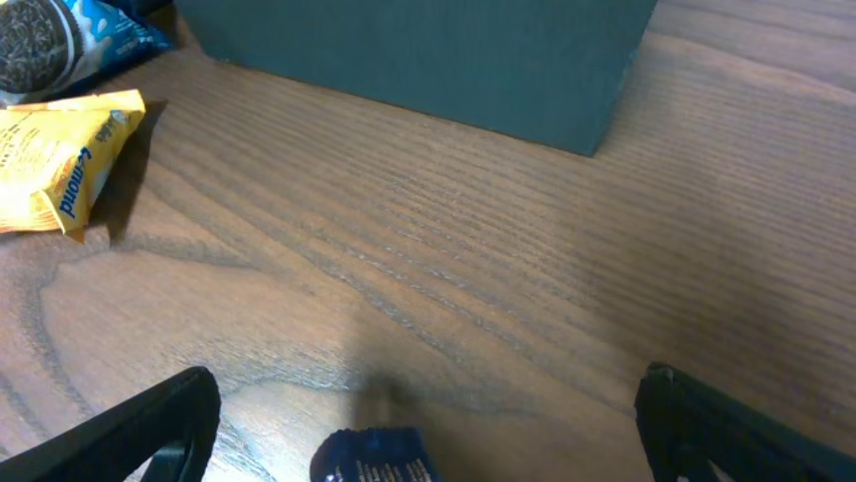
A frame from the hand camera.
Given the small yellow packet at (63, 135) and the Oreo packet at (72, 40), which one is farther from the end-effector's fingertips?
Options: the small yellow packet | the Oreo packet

the Oreo packet

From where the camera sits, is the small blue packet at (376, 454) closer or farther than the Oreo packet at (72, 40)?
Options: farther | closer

closer

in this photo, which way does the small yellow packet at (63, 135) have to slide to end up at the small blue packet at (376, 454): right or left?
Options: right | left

right

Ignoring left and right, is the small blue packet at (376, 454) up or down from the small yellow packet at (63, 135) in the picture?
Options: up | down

down

